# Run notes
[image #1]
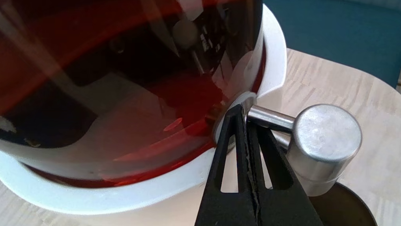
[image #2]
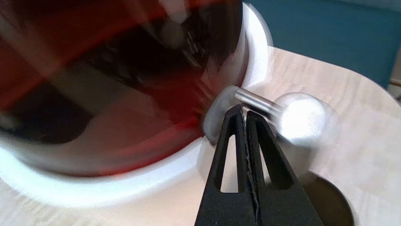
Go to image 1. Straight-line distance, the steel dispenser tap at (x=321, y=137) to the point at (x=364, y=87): 40 centimeters.
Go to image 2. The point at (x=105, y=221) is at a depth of 38 centimeters.
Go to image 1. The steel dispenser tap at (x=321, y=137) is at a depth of 9 centimeters.
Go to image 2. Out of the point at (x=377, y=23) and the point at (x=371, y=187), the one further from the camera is the point at (x=377, y=23).
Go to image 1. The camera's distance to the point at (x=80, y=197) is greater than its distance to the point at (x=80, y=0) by 5 centimeters.
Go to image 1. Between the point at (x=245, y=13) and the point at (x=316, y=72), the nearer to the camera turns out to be the point at (x=245, y=13).
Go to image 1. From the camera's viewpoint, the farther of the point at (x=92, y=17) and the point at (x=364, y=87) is the point at (x=364, y=87).
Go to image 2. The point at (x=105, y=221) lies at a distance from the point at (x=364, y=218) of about 35 centimeters.
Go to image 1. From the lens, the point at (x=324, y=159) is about 9 centimeters away.
